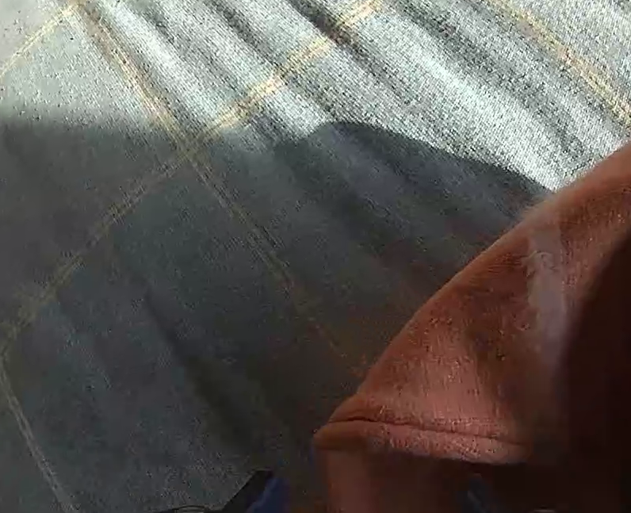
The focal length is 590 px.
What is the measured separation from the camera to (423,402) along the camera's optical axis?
144 millimetres

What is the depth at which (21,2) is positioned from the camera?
0.35 meters

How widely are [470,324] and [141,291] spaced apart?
0.521 feet

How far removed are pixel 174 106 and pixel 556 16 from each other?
18.1 centimetres

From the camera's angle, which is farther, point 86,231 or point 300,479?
point 86,231

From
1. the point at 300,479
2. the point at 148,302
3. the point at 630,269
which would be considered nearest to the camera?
the point at 630,269

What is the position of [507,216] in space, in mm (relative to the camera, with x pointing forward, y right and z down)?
(217, 72, -17)

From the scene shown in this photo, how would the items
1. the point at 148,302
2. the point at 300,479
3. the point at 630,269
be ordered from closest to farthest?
the point at 630,269 < the point at 300,479 < the point at 148,302

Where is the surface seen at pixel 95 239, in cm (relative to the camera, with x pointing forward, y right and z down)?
(27.0, -10.5, -1.0)

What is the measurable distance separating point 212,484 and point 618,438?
0.15 meters

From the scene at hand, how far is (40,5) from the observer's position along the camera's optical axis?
1.111 feet

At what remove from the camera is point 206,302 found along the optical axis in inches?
9.59

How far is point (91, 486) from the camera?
0.24m

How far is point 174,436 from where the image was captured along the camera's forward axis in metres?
0.23

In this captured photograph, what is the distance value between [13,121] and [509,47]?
272 millimetres

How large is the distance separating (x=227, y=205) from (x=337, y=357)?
8.2cm

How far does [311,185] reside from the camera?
0.24m

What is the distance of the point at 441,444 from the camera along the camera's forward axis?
5.54 inches

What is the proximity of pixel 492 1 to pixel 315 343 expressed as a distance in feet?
0.56

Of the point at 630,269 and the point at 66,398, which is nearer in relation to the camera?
the point at 630,269

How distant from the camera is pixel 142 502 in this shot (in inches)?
9.09

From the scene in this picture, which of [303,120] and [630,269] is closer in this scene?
[630,269]

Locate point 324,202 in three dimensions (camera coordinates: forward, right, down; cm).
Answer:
(24.0, 0.3, -2.2)
